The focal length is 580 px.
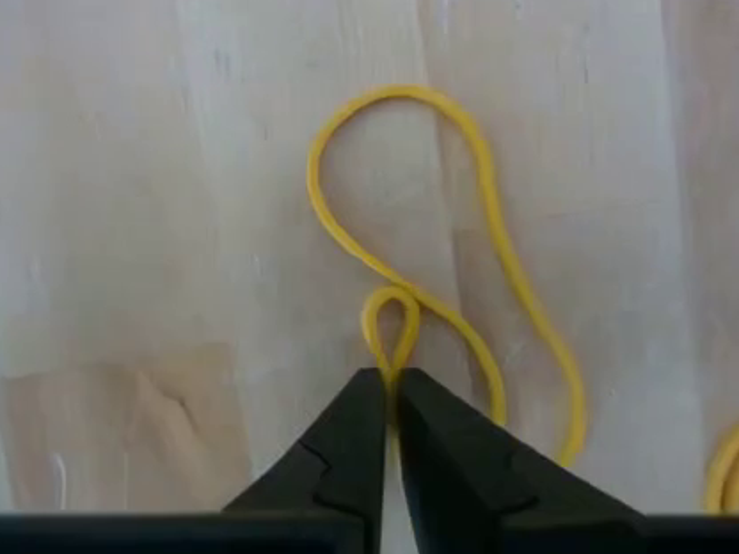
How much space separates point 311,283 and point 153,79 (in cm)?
4.6

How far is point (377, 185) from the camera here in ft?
0.350

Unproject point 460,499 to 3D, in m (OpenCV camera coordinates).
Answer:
(0.011, 0.026, 0.067)

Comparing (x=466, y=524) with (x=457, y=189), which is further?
(x=457, y=189)

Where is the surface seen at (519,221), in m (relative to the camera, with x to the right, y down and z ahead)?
(0.028, -0.010, 0.108)

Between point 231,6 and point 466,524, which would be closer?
point 466,524

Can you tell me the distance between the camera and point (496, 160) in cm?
10.6

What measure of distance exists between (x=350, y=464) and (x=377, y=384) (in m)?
0.030

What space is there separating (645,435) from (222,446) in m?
0.084

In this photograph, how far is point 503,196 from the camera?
0.107 m

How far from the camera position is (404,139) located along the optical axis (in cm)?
10.6

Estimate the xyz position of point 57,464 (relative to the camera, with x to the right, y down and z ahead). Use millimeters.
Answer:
(-61, 37, 108)

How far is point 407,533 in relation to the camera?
10.9 centimetres

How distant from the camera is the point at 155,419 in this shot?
0.108m

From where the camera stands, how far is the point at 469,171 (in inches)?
4.21

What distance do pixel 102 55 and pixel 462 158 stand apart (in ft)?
0.217

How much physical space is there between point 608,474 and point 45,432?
0.366 ft

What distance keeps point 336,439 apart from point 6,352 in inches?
2.81

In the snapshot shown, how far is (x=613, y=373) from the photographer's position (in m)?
0.113

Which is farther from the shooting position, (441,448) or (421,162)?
(421,162)

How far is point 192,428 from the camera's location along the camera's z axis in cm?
10.9
